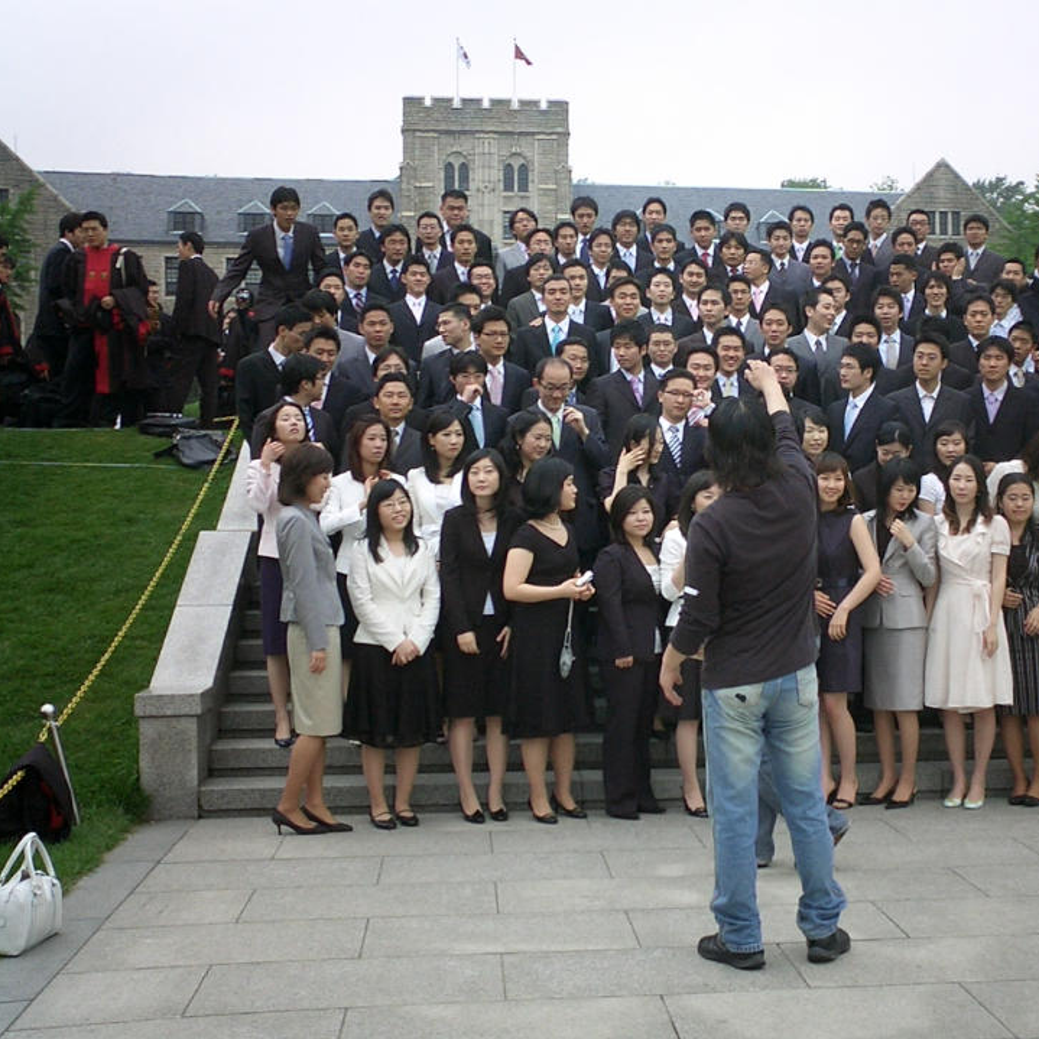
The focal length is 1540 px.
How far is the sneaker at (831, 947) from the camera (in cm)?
500.9
